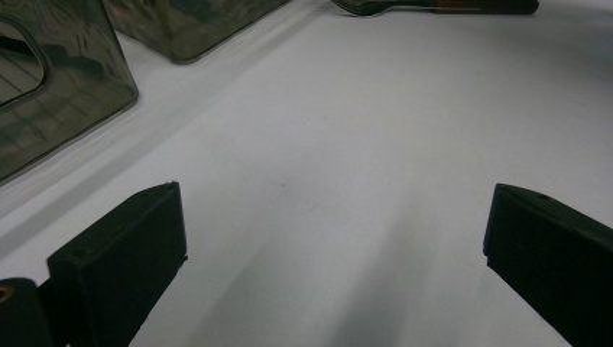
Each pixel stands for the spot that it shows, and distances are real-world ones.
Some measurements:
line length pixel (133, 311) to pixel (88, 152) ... 11.8 centimeters
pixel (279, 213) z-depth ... 14.0 centimeters
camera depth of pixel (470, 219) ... 14.7 centimeters
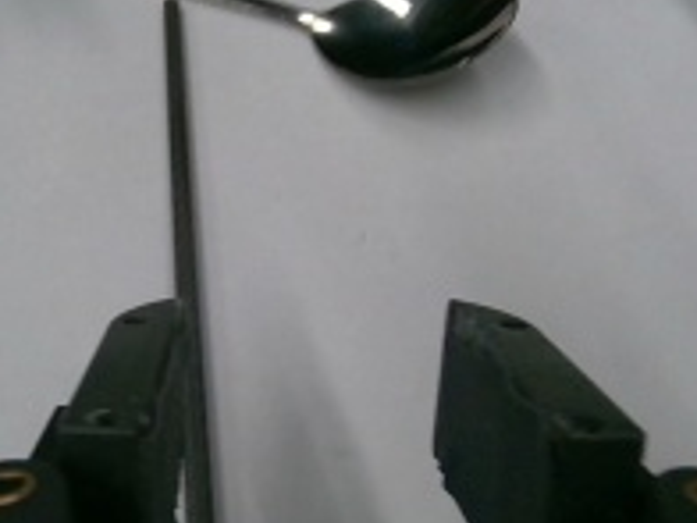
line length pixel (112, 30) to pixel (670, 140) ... 14.0 centimeters
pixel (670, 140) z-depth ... 18.7 centimeters
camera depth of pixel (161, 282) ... 16.4 centimeters
